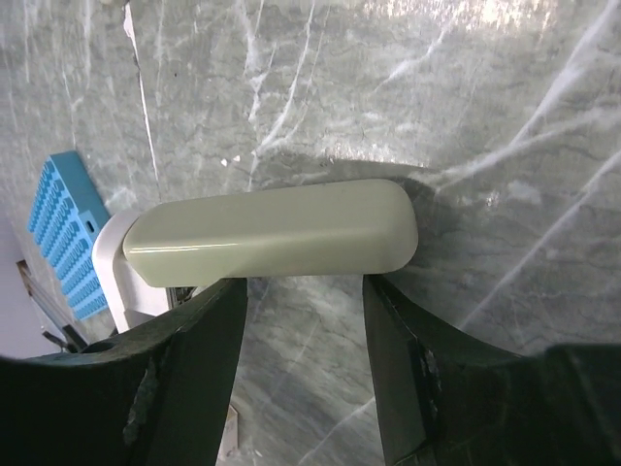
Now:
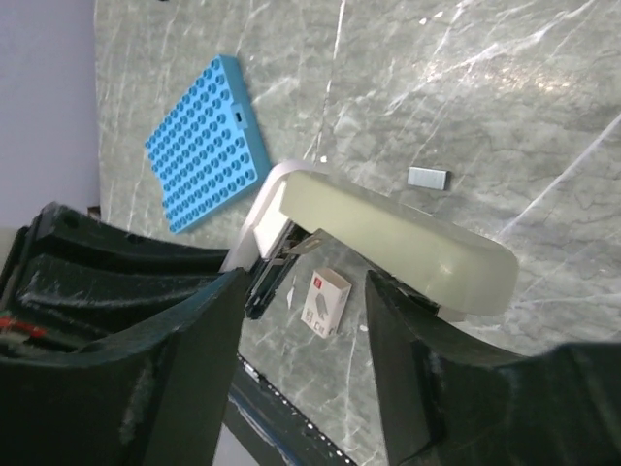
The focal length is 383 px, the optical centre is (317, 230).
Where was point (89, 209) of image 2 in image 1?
[18, 263]
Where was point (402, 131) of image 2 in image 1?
hidden
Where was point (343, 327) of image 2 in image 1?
[242, 447]
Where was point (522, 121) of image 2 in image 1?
[346, 309]
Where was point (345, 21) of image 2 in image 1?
[155, 141]
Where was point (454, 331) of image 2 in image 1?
on the gripper
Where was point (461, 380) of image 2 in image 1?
on the gripper
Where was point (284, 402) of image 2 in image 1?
out of view
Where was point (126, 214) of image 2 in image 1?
[46, 280]
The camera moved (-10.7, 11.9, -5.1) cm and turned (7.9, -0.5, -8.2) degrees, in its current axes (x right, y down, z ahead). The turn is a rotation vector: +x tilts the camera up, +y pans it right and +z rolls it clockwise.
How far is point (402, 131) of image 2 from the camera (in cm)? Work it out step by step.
Same point in image 1: hidden, so can't triangulate
Estimated depth ≈ 26.2 cm
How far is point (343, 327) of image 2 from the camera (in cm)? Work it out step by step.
Same point in image 1: (242, 447)
Lens distortion: small
Without the rotation = (242, 447) rotated by (-7.9, 0.5, 8.2) degrees = (202, 508)
Disparity in y = 508 - 327 = 181 px
Pixels from centre = 508 - 230 = 278 px
Depth = (focal length × move down - pixels from centre × move ahead) / disparity = (383 × 11.9 - 278 × (-5.1)) / 181 = (4557.7 - (-1417.8)) / 181 = 5975.5 / 181 = 33.0 cm
